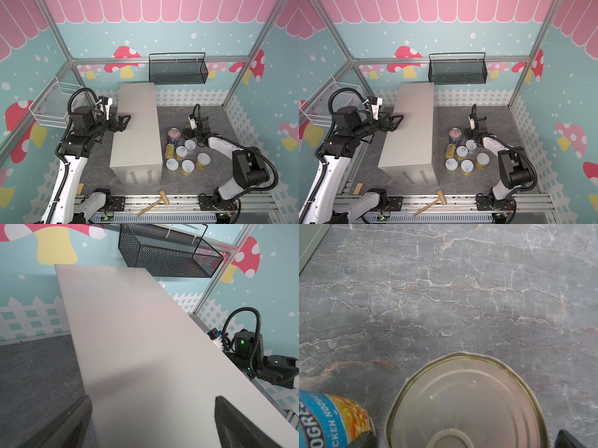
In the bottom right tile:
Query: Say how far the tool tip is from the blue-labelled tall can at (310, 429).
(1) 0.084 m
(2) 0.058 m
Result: (1) 0.084 m
